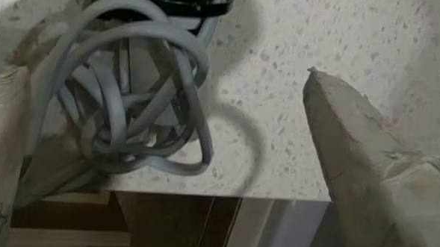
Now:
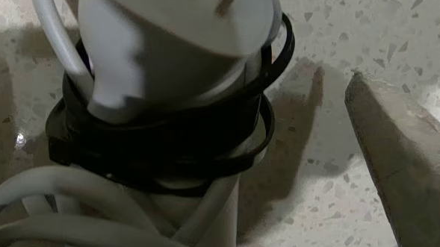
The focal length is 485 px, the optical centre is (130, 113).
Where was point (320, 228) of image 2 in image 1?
[260, 107]
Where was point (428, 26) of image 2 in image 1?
out of view
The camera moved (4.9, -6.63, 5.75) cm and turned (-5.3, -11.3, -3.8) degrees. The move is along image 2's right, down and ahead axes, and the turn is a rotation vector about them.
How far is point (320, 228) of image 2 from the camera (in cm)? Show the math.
Match in image 1: (260, 107)
Lens distortion: small
Corrected for the turn = (260, 107) rotated by (5.3, 11.3, 3.8) degrees = (372, 72)
Disparity in y = 72 − 228 = -156 px
Pixels from centre = 72 − 113 = -41 px
Depth = (focal length × move down − pixels from centre × move ahead) / disparity = (485 × (-6.63) − (-41) × 5.75) / (-156) = (-3215.55 − (-235.75)) / (-156) = -2979.8 / (-156) = 19.1 cm
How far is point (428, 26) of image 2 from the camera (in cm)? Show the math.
Match in image 1: out of view, so can't triangulate
Estimated depth ≈ 15.1 cm
